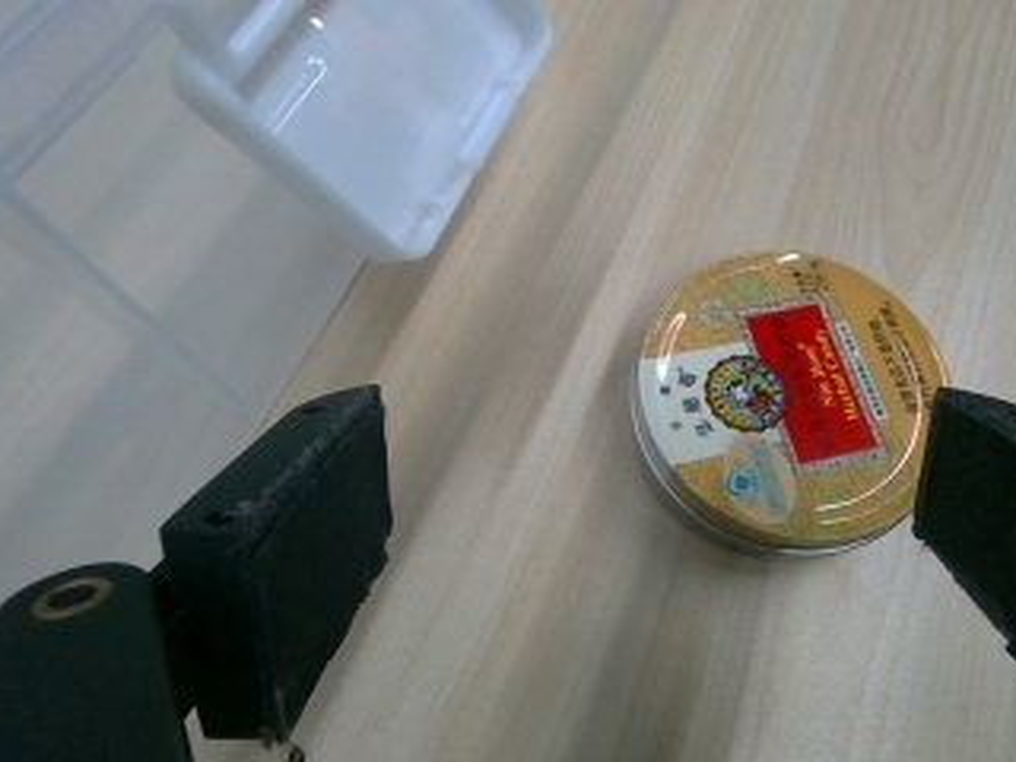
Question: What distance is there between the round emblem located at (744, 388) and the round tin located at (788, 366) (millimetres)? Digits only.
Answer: 12

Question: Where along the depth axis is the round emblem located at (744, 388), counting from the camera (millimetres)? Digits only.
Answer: 150

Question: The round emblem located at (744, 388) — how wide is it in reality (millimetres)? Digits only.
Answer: 18

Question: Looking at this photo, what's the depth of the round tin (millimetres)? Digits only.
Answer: 152

